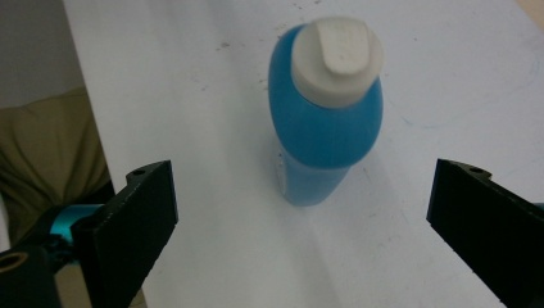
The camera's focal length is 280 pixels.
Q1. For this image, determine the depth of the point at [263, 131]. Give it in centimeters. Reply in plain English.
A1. Approximately 29.5cm.

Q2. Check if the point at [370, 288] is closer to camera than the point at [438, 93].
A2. yes

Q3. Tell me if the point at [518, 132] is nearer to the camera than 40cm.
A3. yes

